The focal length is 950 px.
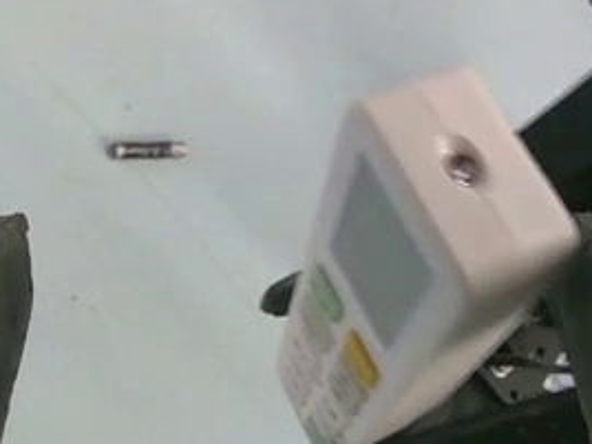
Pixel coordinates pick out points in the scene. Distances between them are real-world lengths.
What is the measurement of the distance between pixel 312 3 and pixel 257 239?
17.7cm

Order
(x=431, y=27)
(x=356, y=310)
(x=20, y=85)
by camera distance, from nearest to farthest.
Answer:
(x=356, y=310), (x=20, y=85), (x=431, y=27)

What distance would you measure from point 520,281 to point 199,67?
46.5 centimetres

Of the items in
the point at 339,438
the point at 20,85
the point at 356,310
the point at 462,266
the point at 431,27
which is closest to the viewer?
the point at 462,266

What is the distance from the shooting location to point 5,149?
505 mm

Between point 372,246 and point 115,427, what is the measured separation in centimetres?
37.9

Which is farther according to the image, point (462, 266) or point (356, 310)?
point (356, 310)

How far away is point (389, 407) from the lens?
0.181 metres

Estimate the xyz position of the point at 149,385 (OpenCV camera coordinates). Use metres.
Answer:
(-0.077, 0.085, 0.515)

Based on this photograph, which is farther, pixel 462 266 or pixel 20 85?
pixel 20 85

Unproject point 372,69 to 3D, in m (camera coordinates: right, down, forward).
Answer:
(0.052, -0.106, 0.649)

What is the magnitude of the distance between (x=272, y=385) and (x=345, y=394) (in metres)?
0.362

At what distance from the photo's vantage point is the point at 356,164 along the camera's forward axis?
14.4 centimetres

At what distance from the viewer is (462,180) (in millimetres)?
135

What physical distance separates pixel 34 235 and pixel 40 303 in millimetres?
36

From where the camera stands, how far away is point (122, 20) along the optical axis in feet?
1.835

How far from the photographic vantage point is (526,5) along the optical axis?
750mm

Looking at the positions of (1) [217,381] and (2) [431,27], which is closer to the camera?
(1) [217,381]

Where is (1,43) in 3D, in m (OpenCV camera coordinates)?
(-0.163, -0.099, 0.518)

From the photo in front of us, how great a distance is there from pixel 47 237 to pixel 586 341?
405 millimetres

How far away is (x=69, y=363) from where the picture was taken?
49.6 centimetres

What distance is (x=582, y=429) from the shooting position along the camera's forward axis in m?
0.196

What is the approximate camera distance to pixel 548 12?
76.1cm
